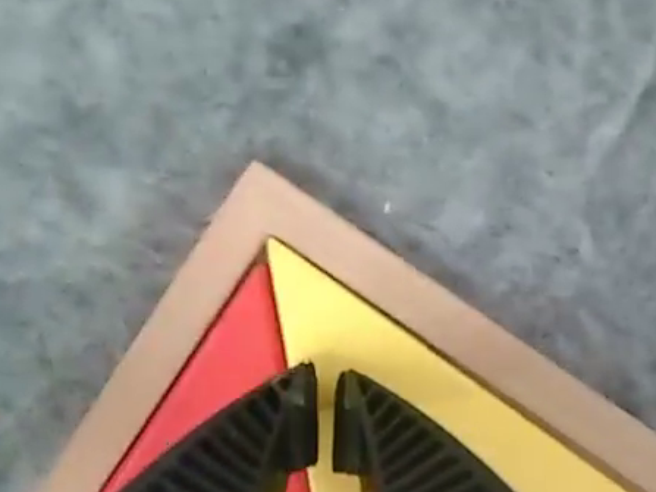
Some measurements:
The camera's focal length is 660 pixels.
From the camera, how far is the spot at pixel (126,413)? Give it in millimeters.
About 127 millimeters
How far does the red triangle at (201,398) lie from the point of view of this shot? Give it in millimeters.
About 126 millimeters
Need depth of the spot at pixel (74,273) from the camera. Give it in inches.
About 5.4 inches
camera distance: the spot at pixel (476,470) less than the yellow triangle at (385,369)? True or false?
True
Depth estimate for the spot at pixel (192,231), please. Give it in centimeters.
About 13.5 centimeters
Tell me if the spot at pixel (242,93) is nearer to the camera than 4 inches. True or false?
False
